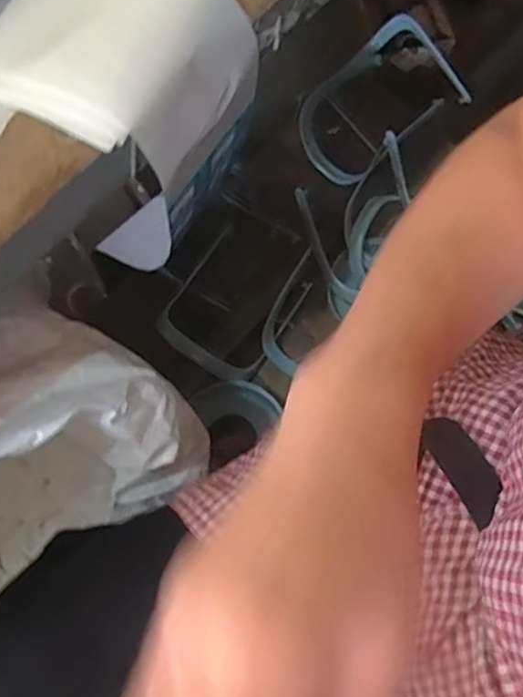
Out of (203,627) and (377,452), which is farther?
(377,452)

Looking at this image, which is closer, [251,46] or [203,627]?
[203,627]

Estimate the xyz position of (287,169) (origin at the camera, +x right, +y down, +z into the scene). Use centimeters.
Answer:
(4.5, -28.2, 104.0)

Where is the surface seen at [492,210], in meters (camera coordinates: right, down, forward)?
(0.107, -0.063, 0.292)

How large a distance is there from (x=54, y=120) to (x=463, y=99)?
79.0 centimetres

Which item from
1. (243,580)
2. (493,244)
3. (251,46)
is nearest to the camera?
(243,580)

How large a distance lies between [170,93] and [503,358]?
12.54 inches

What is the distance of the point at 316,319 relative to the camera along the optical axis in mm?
972

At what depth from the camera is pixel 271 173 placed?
3.391ft

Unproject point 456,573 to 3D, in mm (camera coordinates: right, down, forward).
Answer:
(122, 141, 379)

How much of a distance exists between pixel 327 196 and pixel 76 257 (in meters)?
0.418

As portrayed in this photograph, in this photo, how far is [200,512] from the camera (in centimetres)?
44.7

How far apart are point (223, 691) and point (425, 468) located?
0.301 m

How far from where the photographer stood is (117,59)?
0.375m

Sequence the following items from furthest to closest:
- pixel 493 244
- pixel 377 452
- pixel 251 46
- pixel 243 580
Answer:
pixel 251 46 → pixel 493 244 → pixel 377 452 → pixel 243 580

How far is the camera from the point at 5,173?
37.9 cm

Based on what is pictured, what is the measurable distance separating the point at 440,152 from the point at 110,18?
0.789m

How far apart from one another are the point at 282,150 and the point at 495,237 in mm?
820

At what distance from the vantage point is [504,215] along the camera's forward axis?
0.292 metres

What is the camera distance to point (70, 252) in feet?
3.485

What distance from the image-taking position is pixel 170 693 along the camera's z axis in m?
0.176

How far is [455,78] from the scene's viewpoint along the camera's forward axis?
995 mm
